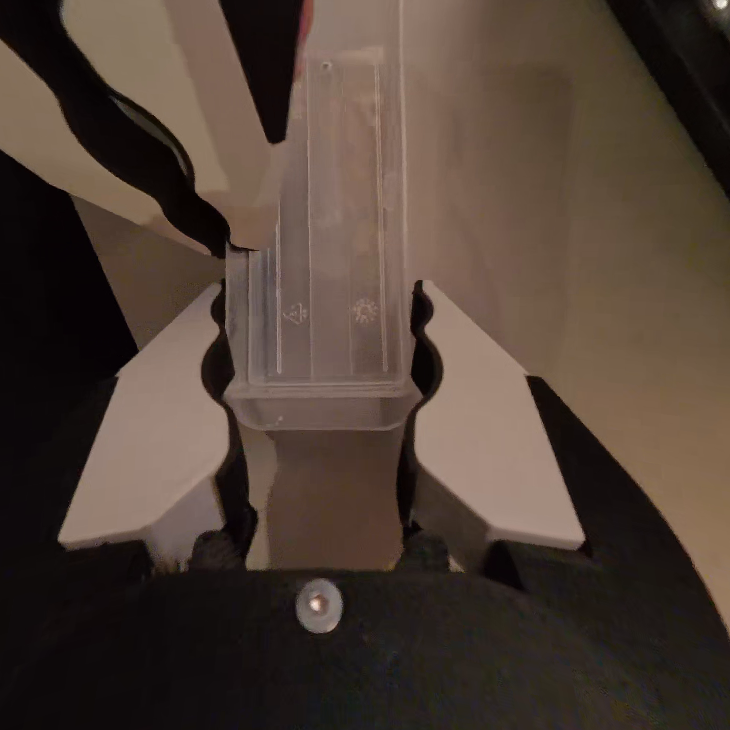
Depth-wise, which is further back, the pale bench near (497, 203) or the point at (303, 38)?
=> pale bench near (497, 203)
At what distance from the camera does the black cabinet near (682, 7) appear in centimetres?
=> 14.4
the depth at the point at (499, 77) in centimetres?
=> 16.1
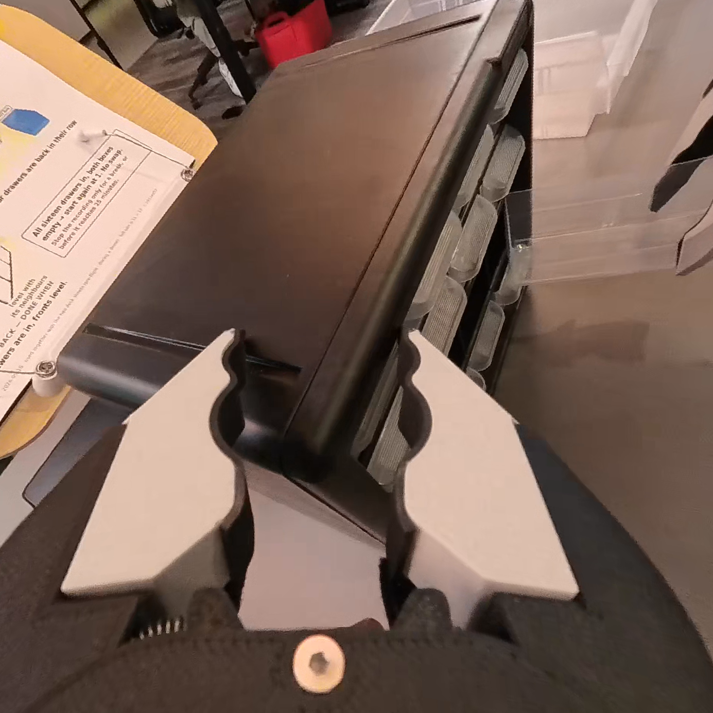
Depth-wise, which is further back, the point at (438, 231) or the point at (692, 86)?
=> point at (692, 86)
At what distance from the camera does the black cabinet near (309, 213) appear in centimetres?
=> 18.2
the depth at the point at (686, 608) in centimetres?
=> 23.7
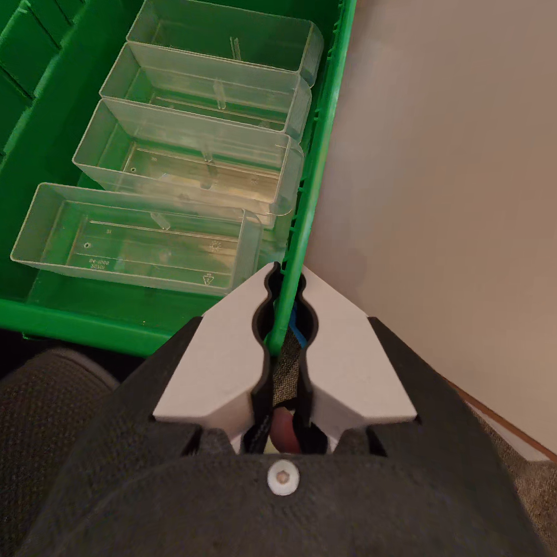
Depth-wise, which is further back, the point at (388, 100) or the green bin near (327, 136)?
=> point at (388, 100)
At what distance from the camera does the point at (132, 84) appear in centimetres?
=> 23.7
the depth at the point at (524, 553) in centimetres?
=> 4.1
